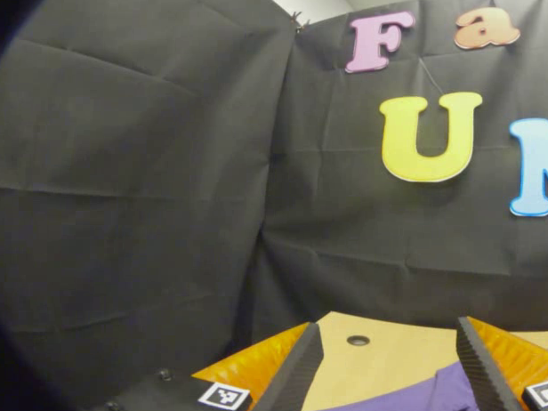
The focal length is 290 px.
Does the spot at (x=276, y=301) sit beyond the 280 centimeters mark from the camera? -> no
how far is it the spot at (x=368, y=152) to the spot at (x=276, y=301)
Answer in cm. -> 77.7 centimeters
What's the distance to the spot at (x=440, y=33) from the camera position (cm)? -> 85.1 centimeters
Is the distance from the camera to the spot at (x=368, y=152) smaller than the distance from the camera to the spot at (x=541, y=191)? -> no
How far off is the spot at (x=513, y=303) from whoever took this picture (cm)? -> 51.7 centimeters
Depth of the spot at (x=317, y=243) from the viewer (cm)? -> 103.0 centimeters
